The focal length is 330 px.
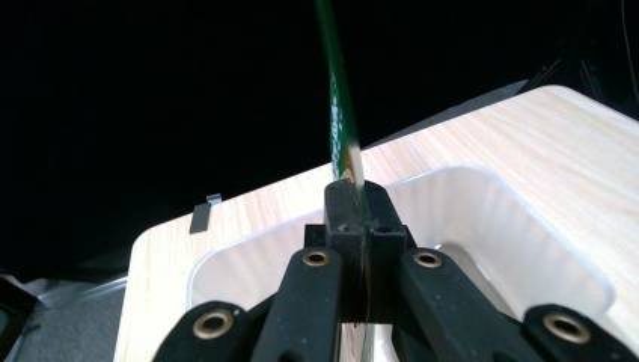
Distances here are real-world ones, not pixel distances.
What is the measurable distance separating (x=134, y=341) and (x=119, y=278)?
104.1 cm

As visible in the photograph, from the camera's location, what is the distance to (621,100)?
108.6cm

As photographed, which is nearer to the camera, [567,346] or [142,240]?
[567,346]

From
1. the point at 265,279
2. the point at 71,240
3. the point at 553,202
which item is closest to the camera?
the point at 265,279

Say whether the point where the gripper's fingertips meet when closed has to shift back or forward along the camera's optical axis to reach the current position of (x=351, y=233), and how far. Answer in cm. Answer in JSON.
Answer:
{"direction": "back", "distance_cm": 3.6}

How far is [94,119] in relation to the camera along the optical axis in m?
0.764

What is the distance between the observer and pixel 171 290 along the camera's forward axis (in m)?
0.338

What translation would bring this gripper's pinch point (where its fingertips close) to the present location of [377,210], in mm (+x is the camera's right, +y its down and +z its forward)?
(6, 1, -26)

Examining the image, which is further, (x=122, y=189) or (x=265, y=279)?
(x=122, y=189)

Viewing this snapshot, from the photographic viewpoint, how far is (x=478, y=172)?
250mm

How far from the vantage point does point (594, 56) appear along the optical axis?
42.56 inches

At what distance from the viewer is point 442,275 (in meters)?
0.064

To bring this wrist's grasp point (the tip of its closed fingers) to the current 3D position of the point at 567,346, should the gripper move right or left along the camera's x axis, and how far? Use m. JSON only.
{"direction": "right", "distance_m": 0.029}

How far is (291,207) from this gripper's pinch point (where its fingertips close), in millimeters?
280

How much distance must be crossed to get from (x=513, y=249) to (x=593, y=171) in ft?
0.603

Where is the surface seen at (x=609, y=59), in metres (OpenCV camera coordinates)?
(0.944, -0.394, 1.058)

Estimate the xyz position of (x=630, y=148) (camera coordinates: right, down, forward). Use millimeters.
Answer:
(334, -35, 350)

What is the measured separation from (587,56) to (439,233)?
1.211m

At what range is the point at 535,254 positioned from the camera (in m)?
0.217

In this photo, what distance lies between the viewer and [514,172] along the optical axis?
1.175 feet

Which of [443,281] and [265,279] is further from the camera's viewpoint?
[265,279]

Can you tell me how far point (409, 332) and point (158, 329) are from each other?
31.5cm

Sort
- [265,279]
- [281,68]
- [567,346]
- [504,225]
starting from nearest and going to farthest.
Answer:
[567,346] < [504,225] < [265,279] < [281,68]

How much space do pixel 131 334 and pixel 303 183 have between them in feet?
0.780

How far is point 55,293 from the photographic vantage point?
3.840 feet

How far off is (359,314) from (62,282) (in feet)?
4.953

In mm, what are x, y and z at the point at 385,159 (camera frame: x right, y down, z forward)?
(83, -27, 414)
